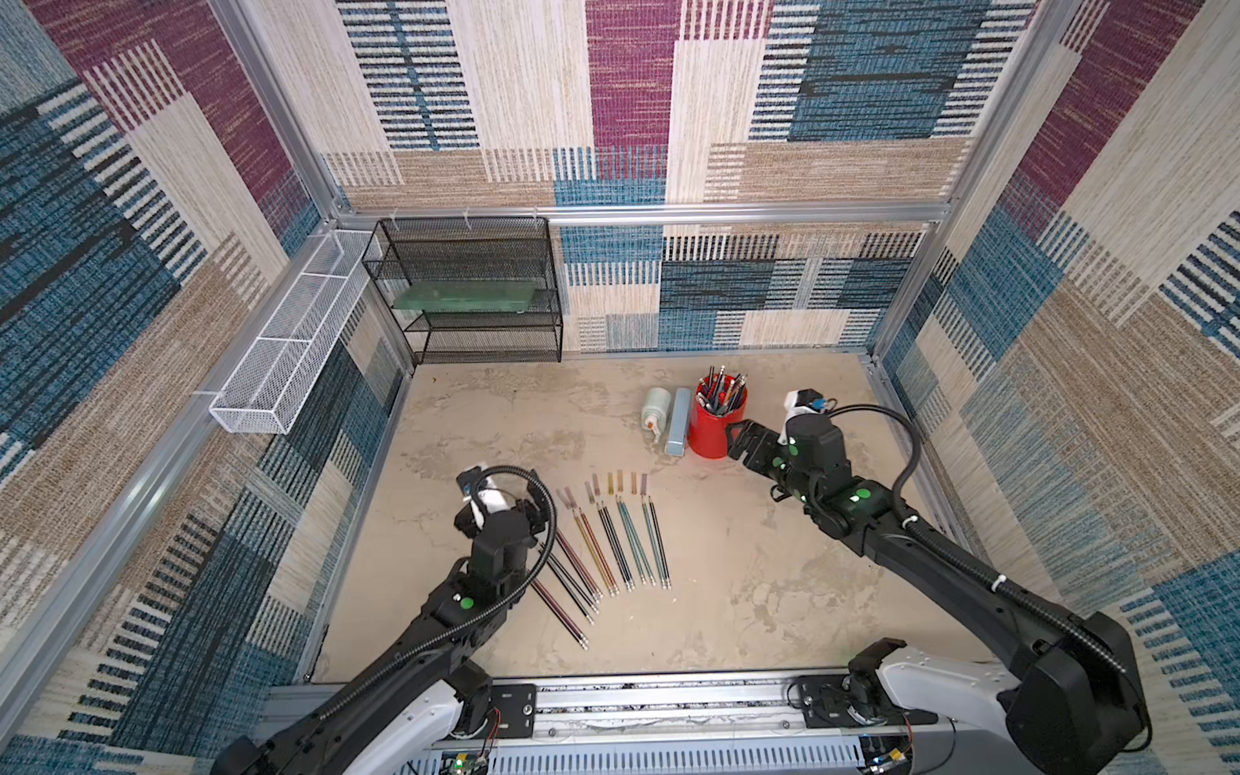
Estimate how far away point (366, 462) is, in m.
1.075
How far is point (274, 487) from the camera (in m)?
0.794
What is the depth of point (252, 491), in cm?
74.7
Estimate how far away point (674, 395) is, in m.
1.063
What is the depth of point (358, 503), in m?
1.034
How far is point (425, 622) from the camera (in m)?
0.563
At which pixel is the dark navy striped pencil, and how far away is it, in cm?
(630, 586), 87.0 cm
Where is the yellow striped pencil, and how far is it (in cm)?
(611, 589), 86.2 cm
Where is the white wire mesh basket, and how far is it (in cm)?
(265, 394), 71.3 cm
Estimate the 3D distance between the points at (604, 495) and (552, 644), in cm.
28.5
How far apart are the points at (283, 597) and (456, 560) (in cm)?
41.2
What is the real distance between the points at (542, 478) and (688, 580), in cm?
35.4
